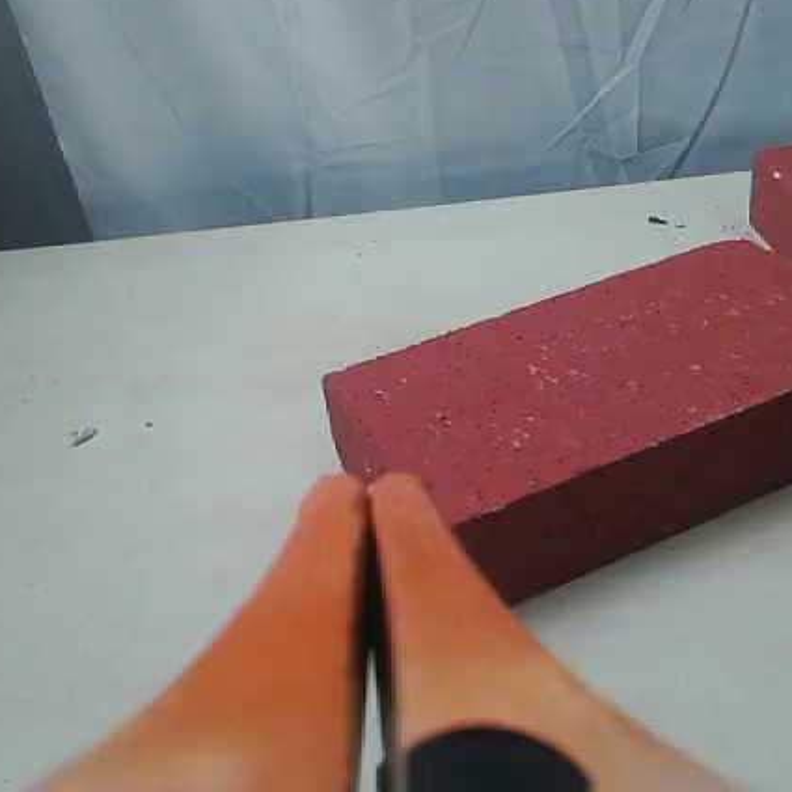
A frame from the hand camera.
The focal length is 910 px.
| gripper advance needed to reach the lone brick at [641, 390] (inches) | 9.2 |
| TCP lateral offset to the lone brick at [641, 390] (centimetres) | right by 11.2 |
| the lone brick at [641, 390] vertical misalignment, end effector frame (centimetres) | down by 9.1 |
